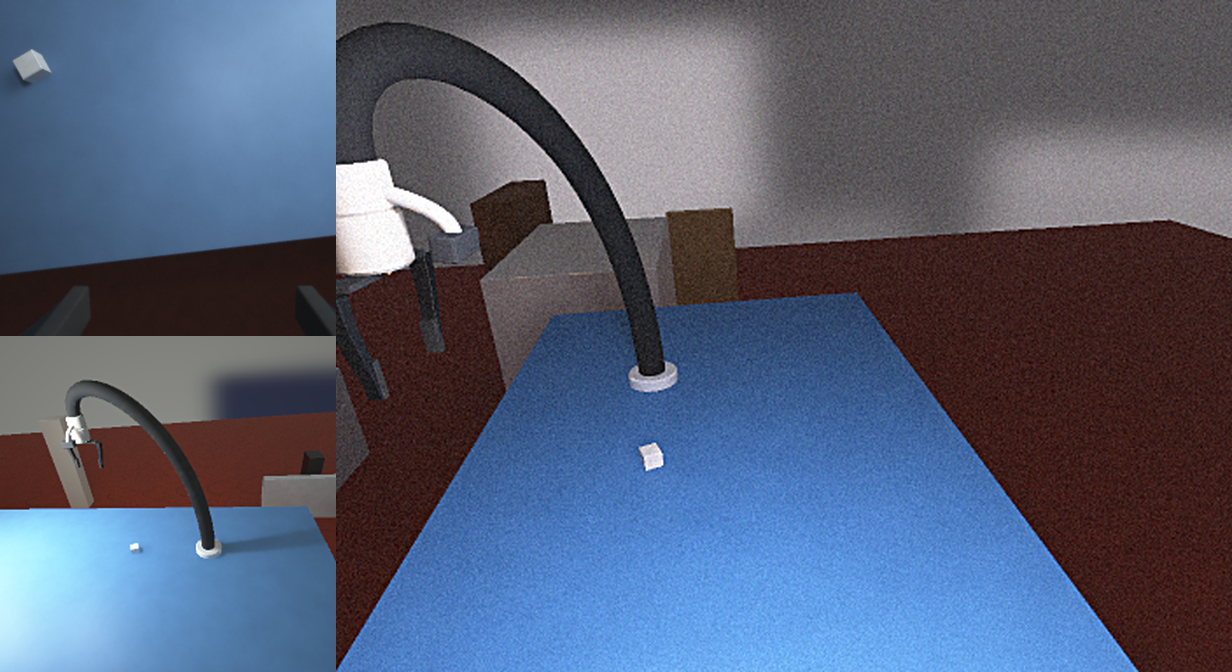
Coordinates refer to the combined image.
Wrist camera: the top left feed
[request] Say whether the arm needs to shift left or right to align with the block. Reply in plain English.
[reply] Aligning the TCP with the block requires a shift to the left.
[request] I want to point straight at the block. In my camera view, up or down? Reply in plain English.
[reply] For the jaws to point directly at the block, the camera frame direction is up.
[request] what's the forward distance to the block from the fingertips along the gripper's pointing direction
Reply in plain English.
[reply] For the fingertips to be even with the block, the arm must advance 0.234 m.
